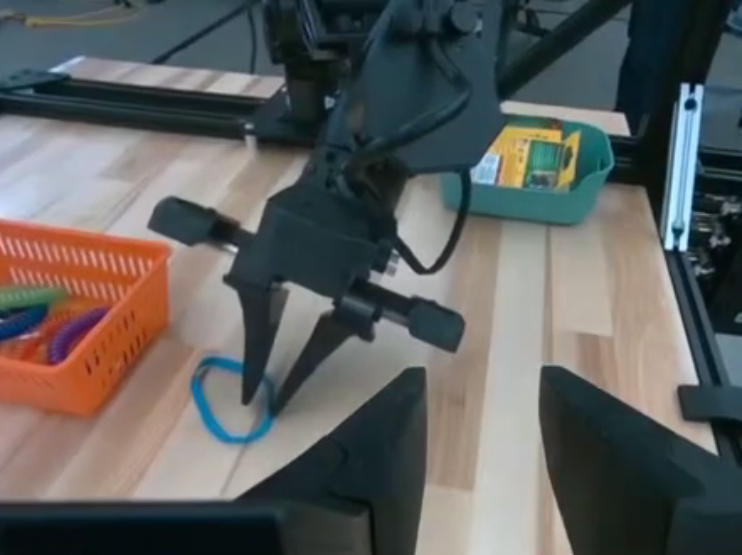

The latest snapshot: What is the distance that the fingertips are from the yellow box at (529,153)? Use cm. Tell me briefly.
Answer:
About 43.0 cm.
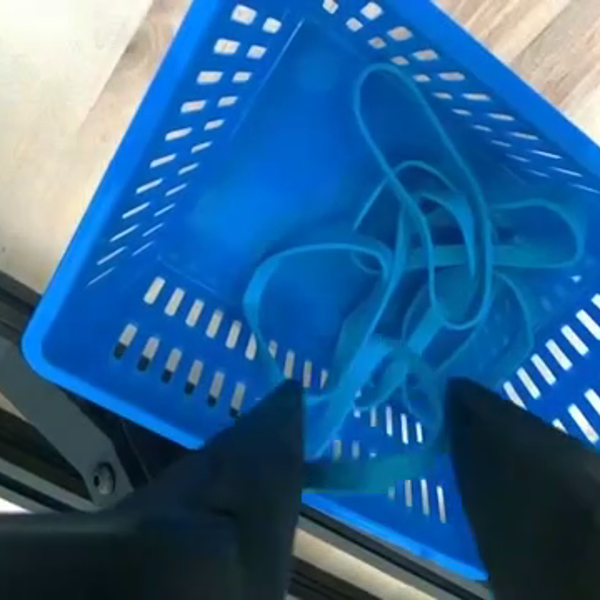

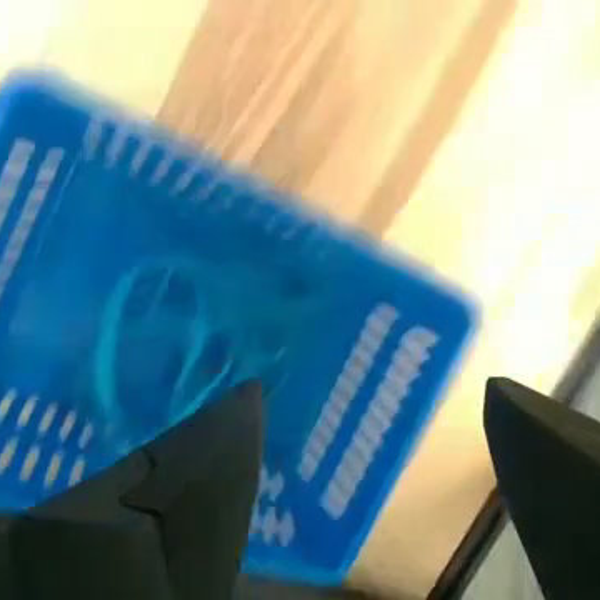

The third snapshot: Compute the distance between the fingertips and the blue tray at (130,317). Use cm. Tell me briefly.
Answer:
approx 12.5 cm
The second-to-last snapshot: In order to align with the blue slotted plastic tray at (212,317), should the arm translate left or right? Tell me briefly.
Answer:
Pretty sure it's left.
